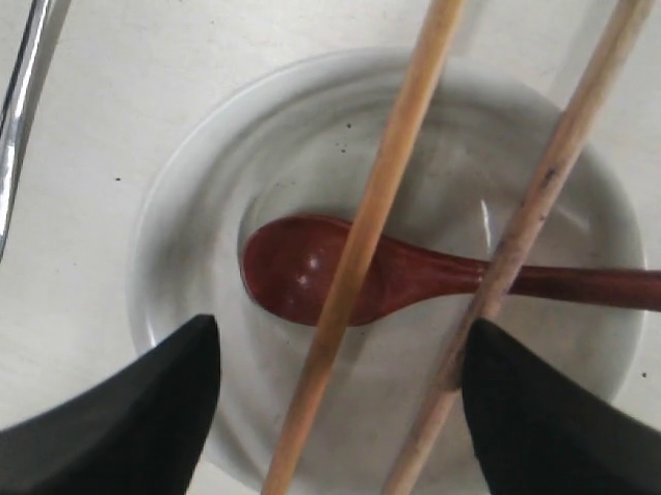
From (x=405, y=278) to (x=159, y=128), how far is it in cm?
9.8

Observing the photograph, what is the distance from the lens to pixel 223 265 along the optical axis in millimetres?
169

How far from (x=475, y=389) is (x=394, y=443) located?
0.07 m

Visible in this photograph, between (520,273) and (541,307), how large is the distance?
0.03 metres

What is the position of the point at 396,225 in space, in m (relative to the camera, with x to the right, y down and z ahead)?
(0.022, -0.007, 0.173)

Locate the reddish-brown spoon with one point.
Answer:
(331, 271)

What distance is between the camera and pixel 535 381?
8.9 centimetres

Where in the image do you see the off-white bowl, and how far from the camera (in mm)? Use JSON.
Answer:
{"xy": [186, 227], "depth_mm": 141}

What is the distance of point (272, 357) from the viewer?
0.18 m

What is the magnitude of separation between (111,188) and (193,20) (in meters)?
0.07

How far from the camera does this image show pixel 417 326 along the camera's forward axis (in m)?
0.18

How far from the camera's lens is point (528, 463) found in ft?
0.29

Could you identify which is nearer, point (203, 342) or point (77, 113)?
point (203, 342)

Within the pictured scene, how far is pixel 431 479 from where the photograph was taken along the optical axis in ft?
0.52

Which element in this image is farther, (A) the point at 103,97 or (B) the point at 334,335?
(A) the point at 103,97

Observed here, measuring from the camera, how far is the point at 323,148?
163 mm

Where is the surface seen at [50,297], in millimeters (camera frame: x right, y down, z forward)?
(-109, 19, 202)

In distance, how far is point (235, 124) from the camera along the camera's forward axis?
12.3 cm

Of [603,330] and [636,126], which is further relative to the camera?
[636,126]
